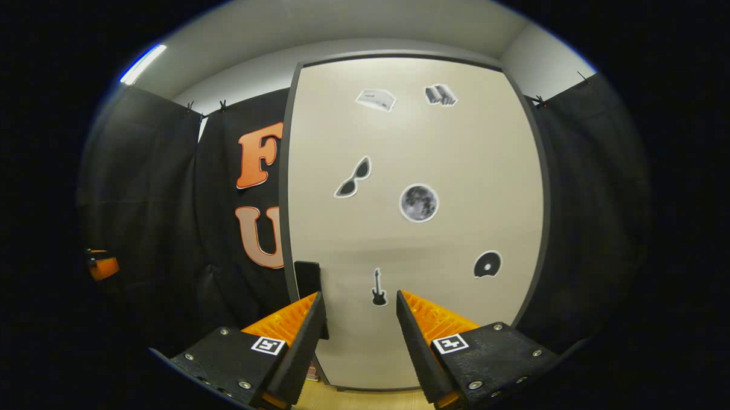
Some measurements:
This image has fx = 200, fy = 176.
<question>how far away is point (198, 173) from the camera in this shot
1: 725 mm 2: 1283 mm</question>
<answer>1</answer>
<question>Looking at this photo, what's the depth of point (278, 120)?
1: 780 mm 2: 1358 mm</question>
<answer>1</answer>
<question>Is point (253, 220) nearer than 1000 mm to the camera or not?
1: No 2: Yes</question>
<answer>2</answer>
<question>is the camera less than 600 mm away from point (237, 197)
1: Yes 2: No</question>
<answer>2</answer>
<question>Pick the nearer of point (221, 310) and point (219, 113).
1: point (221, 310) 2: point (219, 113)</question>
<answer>1</answer>
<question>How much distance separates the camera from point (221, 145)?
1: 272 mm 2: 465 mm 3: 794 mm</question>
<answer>3</answer>
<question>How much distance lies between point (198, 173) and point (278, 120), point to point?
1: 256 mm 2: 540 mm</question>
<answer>2</answer>
